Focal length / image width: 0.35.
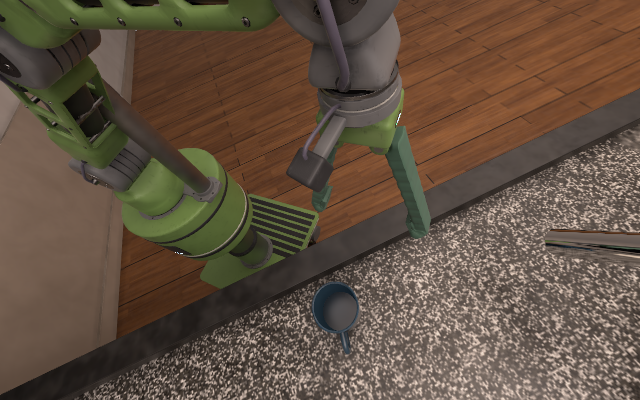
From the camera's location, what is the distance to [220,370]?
0.520 metres

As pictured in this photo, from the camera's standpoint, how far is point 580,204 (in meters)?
0.540

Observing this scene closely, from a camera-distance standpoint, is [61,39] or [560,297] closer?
[61,39]

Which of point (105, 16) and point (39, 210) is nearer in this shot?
point (105, 16)

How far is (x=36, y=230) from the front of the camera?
1.645 metres

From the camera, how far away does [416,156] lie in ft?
6.793

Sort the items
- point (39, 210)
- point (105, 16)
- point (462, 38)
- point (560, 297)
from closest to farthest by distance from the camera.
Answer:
1. point (105, 16)
2. point (560, 297)
3. point (39, 210)
4. point (462, 38)

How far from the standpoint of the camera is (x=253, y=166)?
239.6cm

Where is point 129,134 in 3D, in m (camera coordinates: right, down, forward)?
(-0.405, -0.139, 0.513)

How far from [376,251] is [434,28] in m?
3.455

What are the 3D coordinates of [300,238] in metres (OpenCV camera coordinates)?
(-0.109, 0.215, 1.343)

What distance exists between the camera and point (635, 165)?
558 millimetres

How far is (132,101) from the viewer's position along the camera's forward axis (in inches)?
138.68

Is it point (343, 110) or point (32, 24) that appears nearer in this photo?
point (343, 110)

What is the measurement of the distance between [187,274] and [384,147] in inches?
85.58

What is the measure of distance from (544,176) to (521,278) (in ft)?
0.896

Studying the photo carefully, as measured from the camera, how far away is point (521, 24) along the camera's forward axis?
264.2 cm

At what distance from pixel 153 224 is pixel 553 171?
108.7 cm

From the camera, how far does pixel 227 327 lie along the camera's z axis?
1.843 feet

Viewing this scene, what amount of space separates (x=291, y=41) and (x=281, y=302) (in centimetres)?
384.6

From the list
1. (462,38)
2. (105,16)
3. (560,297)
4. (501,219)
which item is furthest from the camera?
(462,38)

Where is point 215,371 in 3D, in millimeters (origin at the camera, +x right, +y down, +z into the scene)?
(-226, 371, 521)

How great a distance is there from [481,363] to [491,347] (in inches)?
1.39
